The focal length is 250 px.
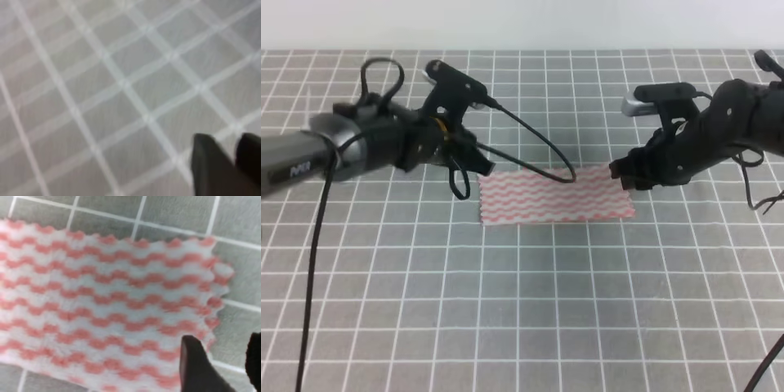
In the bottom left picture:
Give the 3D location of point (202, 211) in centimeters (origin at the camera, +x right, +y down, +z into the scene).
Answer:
(5.2, -6.1, 16.9)

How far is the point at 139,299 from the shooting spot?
0.163 m

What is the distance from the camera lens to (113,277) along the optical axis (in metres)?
0.168

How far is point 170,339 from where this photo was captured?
15.7cm

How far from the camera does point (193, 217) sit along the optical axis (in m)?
0.169

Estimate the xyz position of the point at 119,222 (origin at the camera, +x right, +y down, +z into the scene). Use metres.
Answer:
(-0.005, -0.055, 0.176)

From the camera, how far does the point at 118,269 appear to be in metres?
0.169

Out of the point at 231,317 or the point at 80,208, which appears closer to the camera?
the point at 231,317

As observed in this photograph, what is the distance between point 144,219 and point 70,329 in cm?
9.1

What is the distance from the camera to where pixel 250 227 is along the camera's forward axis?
163mm

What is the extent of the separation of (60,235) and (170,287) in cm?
8.6

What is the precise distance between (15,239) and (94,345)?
0.098 metres

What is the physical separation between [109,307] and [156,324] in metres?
0.033

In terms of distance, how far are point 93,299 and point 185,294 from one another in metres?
0.061

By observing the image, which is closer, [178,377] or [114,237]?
[178,377]

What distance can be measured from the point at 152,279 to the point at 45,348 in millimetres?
85

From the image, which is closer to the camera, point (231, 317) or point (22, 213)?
point (231, 317)

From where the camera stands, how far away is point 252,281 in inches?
6.26

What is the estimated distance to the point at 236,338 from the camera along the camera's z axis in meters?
0.156

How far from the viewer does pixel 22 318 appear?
17.3 centimetres

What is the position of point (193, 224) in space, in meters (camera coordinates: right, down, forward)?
(0.046, -0.051, 0.168)
